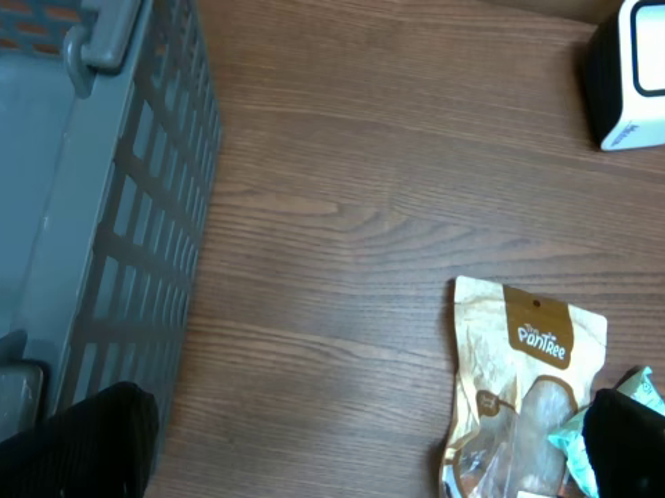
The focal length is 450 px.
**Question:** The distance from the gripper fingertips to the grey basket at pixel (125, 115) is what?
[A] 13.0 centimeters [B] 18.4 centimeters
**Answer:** [A] 13.0 centimeters

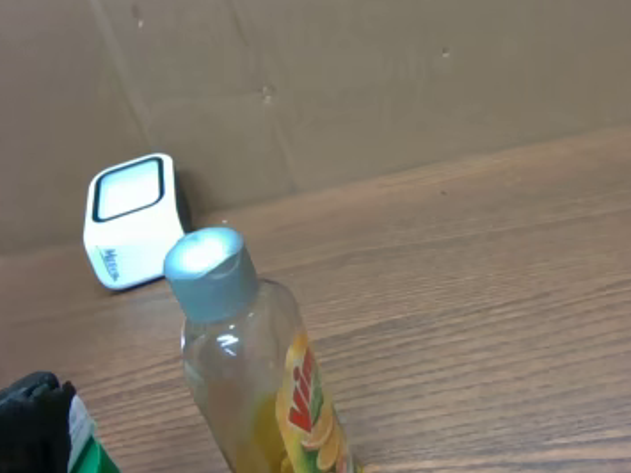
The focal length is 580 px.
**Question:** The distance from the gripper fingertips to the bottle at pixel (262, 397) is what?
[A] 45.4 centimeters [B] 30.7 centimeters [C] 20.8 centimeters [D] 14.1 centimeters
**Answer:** [D] 14.1 centimeters

